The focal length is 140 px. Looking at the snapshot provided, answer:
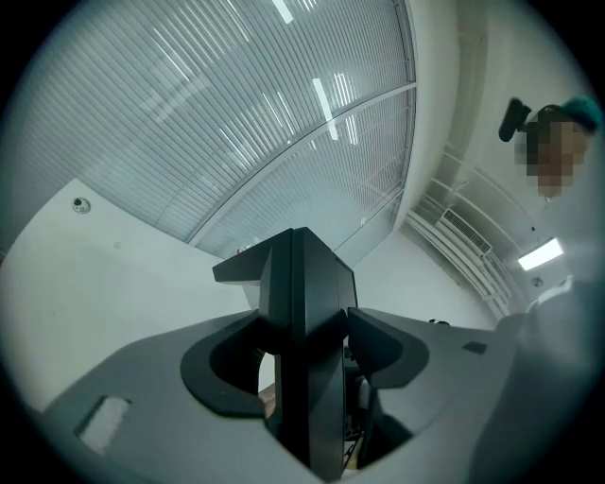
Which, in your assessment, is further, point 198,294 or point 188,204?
point 188,204

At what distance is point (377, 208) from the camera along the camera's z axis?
4.708 feet

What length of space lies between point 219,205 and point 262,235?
0.318 meters

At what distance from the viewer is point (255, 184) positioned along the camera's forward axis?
596 mm

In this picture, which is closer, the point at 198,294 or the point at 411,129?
the point at 198,294

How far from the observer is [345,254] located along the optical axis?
1795 mm

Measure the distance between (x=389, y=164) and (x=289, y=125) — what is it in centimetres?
99.1

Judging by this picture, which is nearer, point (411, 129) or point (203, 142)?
point (203, 142)

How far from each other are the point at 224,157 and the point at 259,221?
0.369 m

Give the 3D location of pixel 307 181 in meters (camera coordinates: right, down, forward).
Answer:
(0.020, -0.327, 0.739)

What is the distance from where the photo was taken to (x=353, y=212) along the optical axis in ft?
3.956

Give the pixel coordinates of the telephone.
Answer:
(307,312)

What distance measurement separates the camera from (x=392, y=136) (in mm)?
824

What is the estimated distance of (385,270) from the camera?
2.334 meters

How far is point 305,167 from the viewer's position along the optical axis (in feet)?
2.213

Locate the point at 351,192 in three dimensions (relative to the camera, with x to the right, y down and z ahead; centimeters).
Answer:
(35.2, -36.5, 100.6)

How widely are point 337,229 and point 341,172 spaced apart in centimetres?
53.7

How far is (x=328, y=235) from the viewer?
1238 millimetres
